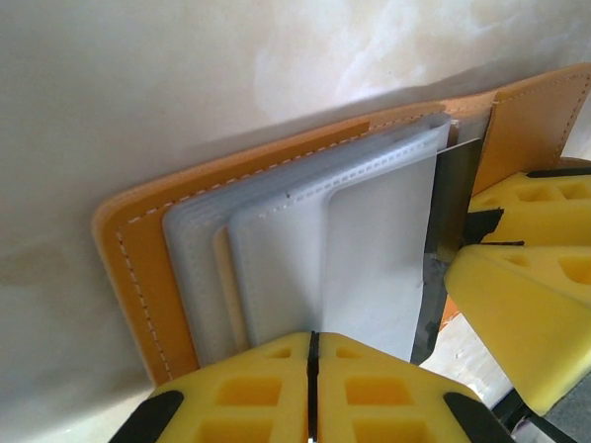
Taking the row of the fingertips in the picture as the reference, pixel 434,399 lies below it.
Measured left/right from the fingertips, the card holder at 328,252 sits 0.3cm to the right.
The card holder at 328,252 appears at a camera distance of 8.4cm.
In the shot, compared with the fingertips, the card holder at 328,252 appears higher.
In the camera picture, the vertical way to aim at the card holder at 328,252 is up.
